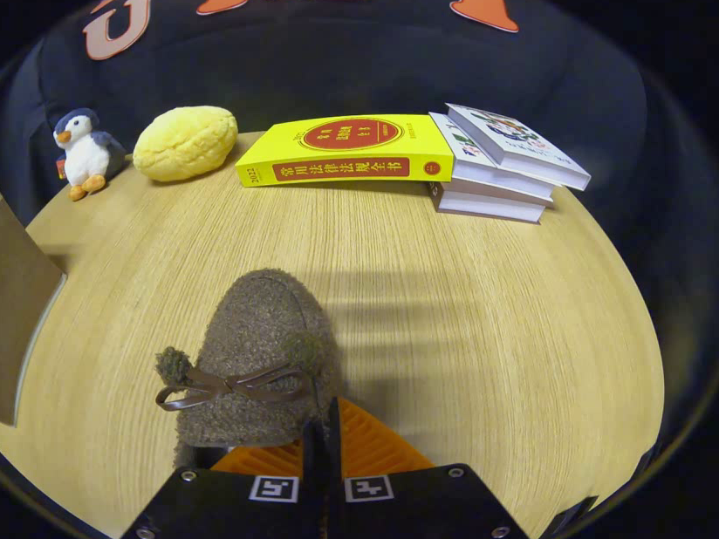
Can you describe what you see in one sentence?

A fuzzy brown shoe with a bow sits by my gripper on a light wooden table, with a plush toy, a yellow bun-shaped item and several books toward the back.

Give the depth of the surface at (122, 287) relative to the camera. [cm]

about 22.5 centimetres

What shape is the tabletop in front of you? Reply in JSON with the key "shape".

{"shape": "round"}

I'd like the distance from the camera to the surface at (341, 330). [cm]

about 20.7 centimetres

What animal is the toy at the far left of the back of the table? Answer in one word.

Penguin

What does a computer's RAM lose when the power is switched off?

The data stored in it

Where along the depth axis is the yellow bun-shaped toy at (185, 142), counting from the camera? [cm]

about 30.1 centimetres

